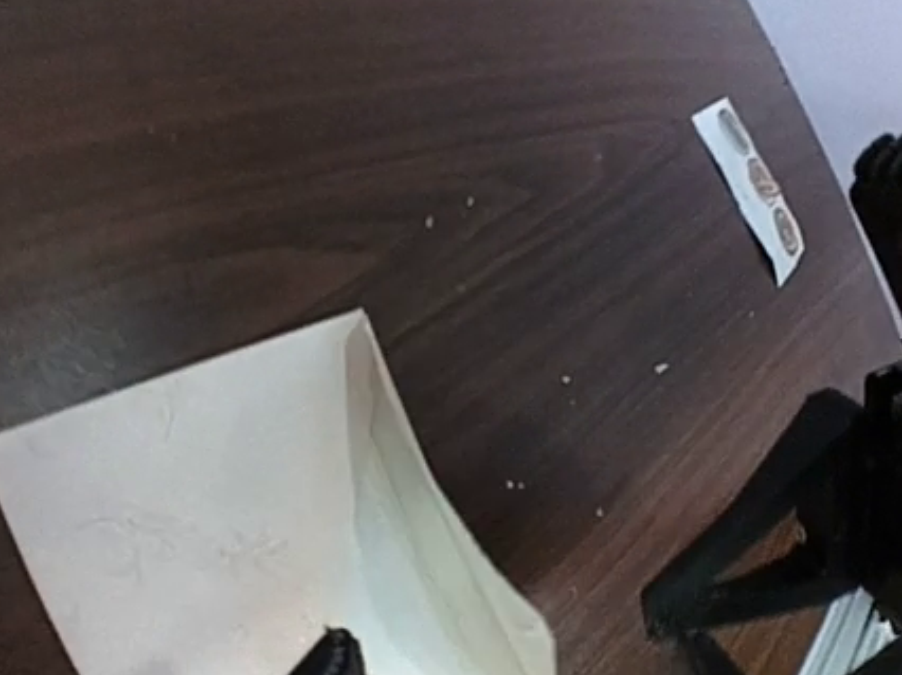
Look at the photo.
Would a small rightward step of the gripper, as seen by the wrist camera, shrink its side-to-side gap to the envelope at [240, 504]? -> no
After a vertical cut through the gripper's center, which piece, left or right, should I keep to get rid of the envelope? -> right
